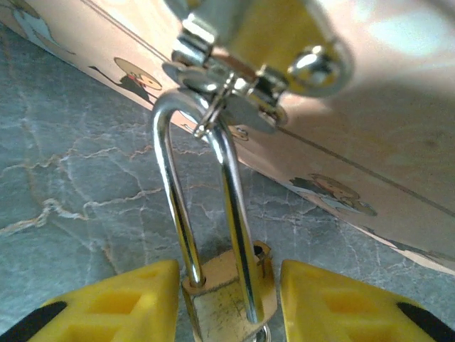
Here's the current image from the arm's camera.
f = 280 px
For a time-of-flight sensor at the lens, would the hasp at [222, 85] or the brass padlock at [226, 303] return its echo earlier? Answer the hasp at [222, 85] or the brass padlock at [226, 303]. the hasp
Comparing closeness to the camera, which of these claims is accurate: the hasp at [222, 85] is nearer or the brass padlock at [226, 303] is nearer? the hasp is nearer
